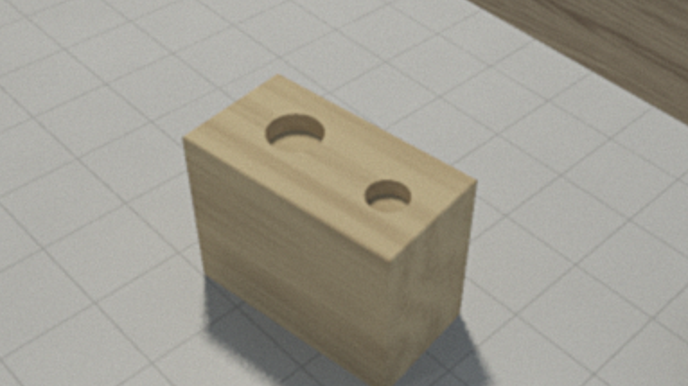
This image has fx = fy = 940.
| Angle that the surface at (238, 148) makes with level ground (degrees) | 0 |
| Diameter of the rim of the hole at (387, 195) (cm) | 1.4 |
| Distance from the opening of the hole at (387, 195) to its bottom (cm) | 0.6 |
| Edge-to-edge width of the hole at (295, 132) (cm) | 1.9 |
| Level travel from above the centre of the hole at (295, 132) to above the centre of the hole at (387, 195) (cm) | 4.0 |
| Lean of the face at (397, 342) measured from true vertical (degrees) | 0 |
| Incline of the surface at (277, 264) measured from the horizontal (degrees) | 90 |
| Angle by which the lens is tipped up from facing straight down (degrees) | 46 |
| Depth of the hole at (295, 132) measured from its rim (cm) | 0.7 |
